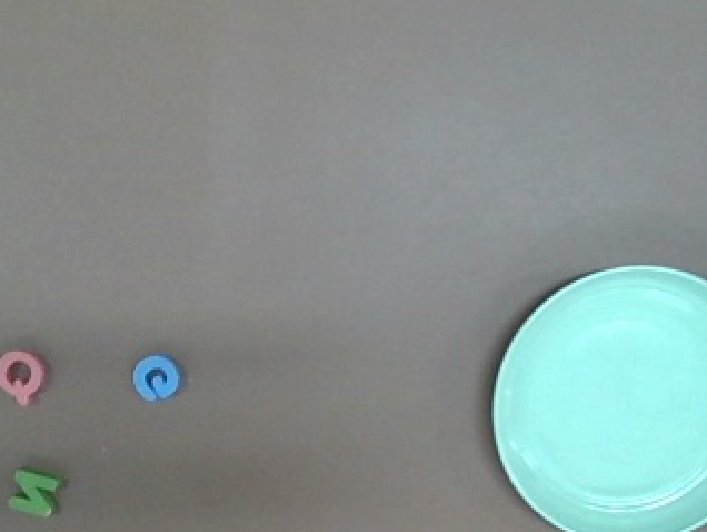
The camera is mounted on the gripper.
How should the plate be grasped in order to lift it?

By its rim, keeping it level.

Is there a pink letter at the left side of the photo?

Yes, a pink letter is visible at the left side.

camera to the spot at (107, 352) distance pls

approx. 61.3 cm

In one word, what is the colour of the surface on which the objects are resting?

Grey

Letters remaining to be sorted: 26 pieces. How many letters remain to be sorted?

There are 26 pieces remaining to be sorted.

